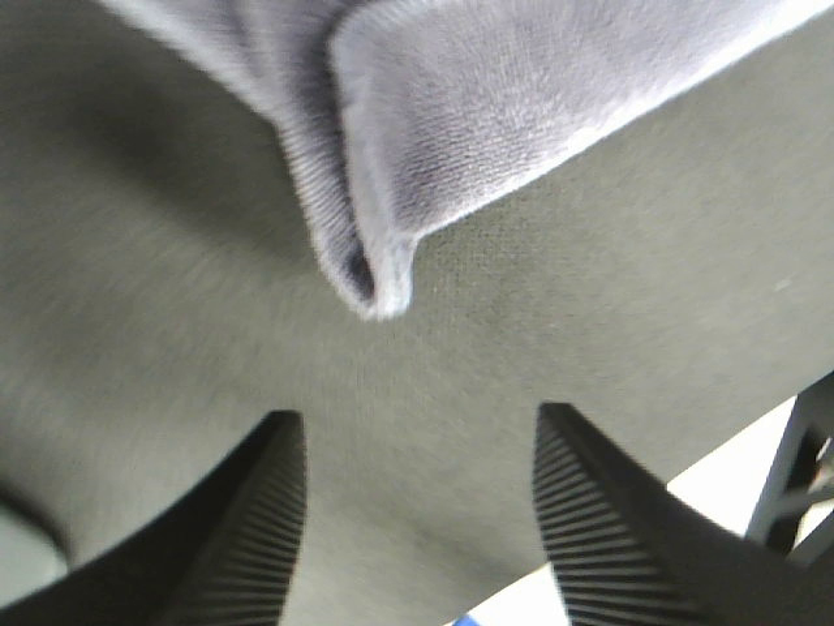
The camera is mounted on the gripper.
| approach-axis distance from the fingertips to the towel located at (415,111) (centimeters) | 6.0 |
| Vertical direction from the gripper's centerline to the towel located at (415,111) in wrist view | up |
